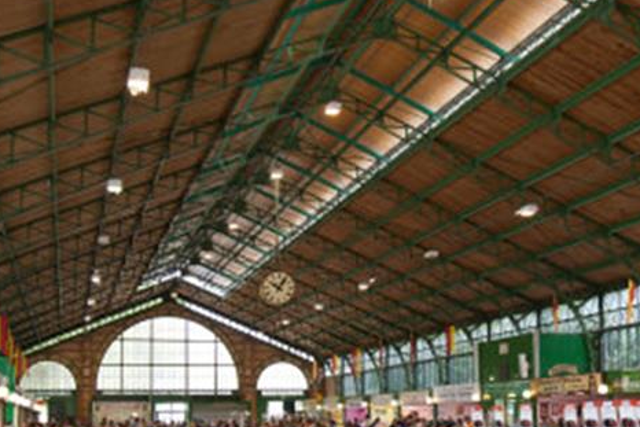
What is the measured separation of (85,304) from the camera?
33.6 metres

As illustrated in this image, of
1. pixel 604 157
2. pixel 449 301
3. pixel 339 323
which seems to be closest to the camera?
pixel 604 157

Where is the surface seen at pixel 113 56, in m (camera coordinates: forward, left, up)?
(10.59, 2.18, 1.64)

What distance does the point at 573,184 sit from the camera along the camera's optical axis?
57.0ft

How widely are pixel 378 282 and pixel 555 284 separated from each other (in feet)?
21.0

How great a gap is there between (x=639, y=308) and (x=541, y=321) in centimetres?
449

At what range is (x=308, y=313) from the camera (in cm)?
3691

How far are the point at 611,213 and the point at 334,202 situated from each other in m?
6.73

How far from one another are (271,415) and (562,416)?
2636 centimetres

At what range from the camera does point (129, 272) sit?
3080cm

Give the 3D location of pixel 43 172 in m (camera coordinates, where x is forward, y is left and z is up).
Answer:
(14.38, 4.00, 0.57)

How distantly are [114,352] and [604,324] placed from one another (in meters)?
24.3

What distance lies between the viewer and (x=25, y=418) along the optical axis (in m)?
32.9

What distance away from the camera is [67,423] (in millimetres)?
18404

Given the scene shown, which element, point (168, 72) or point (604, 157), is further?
point (604, 157)

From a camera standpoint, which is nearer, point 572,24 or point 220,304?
point 572,24

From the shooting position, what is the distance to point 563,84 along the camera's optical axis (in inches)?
554

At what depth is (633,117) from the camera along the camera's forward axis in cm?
1427

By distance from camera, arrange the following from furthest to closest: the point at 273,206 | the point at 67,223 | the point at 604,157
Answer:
the point at 273,206 → the point at 67,223 → the point at 604,157

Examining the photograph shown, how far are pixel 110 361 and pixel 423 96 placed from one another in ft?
93.7

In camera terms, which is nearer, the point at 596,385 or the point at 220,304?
the point at 596,385

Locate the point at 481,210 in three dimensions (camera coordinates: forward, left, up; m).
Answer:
(19.97, -3.35, 0.05)

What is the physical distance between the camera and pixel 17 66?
9733mm
